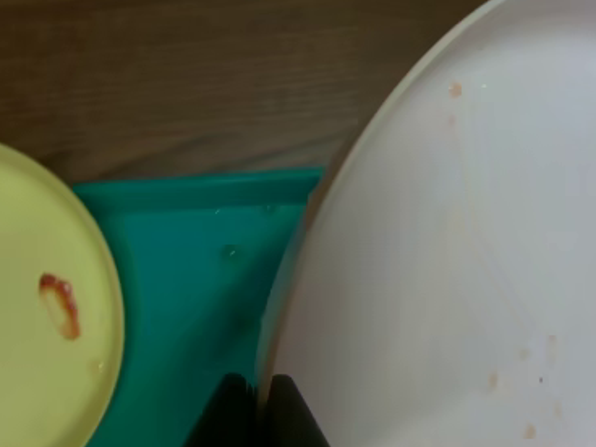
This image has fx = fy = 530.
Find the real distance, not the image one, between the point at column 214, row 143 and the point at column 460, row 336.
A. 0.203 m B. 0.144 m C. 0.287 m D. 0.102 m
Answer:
A.
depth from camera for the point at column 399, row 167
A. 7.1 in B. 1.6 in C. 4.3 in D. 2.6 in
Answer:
C.
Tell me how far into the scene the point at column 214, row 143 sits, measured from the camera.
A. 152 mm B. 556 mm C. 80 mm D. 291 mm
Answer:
D.
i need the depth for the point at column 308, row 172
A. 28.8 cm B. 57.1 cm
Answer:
A.
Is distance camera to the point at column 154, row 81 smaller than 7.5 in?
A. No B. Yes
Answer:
A.
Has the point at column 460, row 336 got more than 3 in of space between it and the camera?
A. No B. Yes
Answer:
B.
